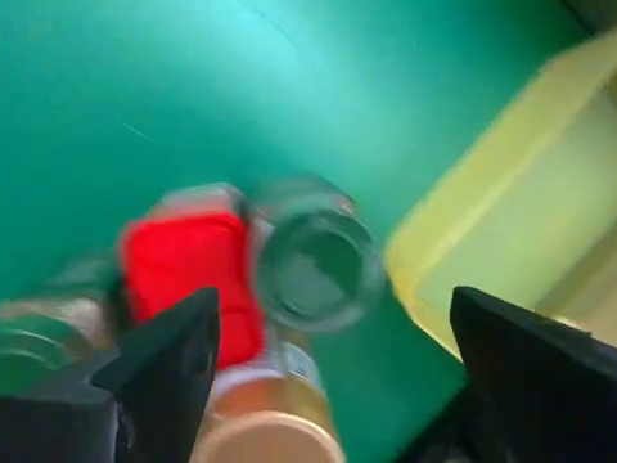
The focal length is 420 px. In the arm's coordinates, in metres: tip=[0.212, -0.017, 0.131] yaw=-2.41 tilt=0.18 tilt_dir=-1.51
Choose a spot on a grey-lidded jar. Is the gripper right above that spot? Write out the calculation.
Grey-lidded jar: at (318, 263)
Going straight down, the gripper lands at: (319, 262)
Error right in the picture ≈ 0.000 m
Error up in the picture ≈ 0.000 m
Picture right, in the arm's axes = (cos(yaw), sin(yaw)) = (cos(-2.41), sin(-2.41)) = (-0.744, -0.668)
Picture up, in the arm's axes = (-sin(yaw), cos(yaw)) = (0.668, -0.744)
Move = error right · picture right + error up · picture up = 0.000 · (-0.744, -0.668) + 0.000 · (0.668, -0.744) = (0.000, 0.000) m
Target = tip + move = (0.212, -0.017) + (0.000, 0.000) = (0.212, -0.017) m
Length of the move = √(0.000² + 0.000²) = 0.000 m
Lined up (within 0.02 m)? 0.000 < 0.02, so yes
